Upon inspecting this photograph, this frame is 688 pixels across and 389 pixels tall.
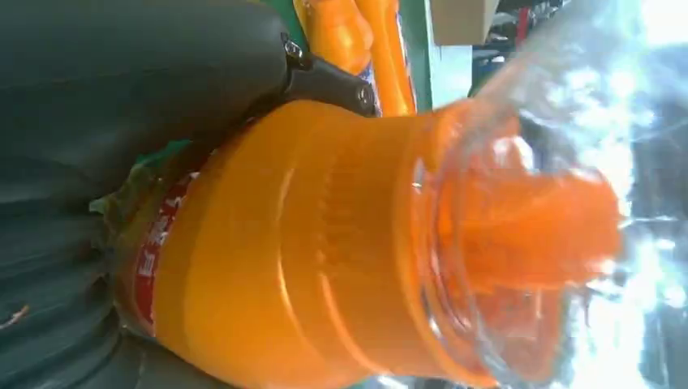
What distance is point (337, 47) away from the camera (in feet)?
1.260

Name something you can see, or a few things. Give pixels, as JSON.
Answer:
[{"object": "bottle", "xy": [324, 259]}]

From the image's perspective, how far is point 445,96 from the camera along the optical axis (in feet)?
3.503
